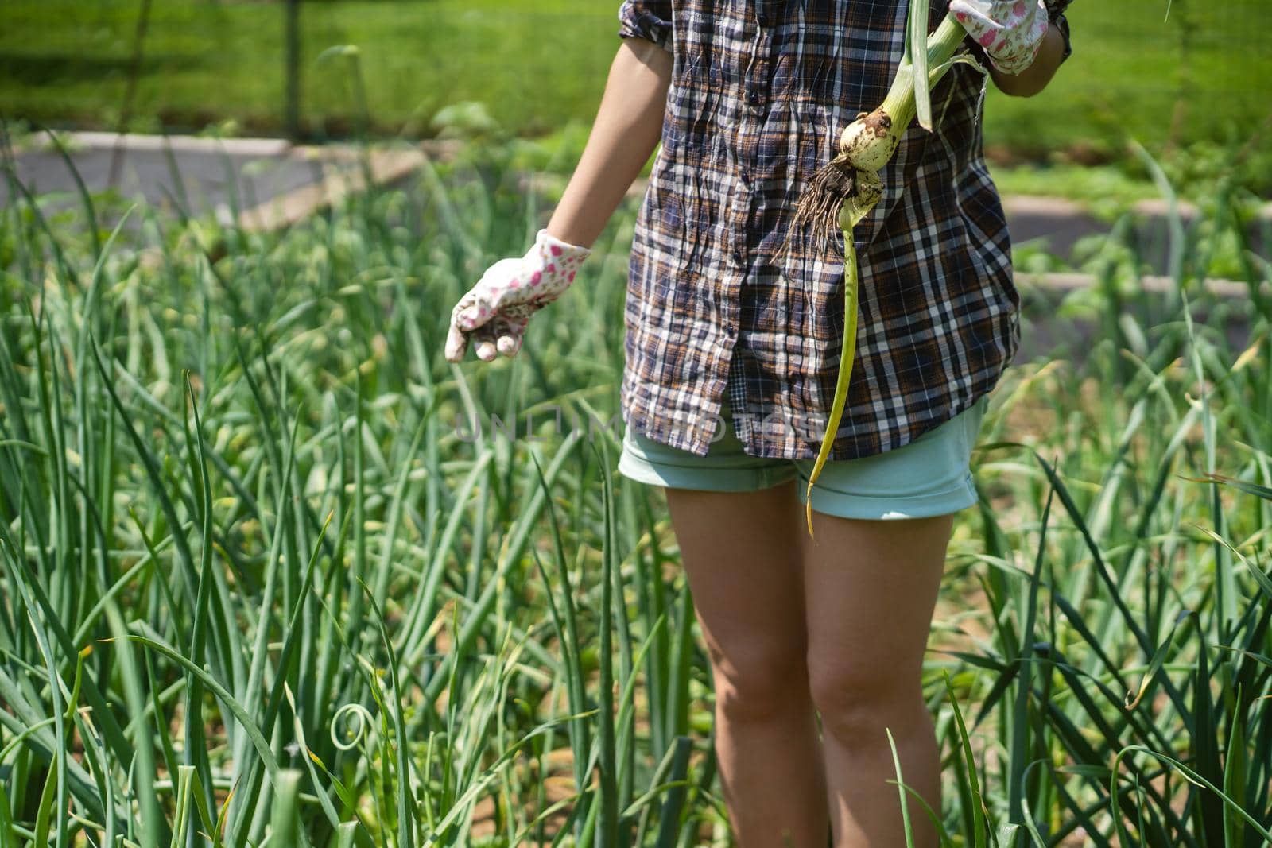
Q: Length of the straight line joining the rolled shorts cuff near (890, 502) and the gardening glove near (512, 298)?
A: 0.50 m.
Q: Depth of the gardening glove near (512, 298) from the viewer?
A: 2.20 m.
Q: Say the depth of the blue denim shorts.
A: 2.03 m.
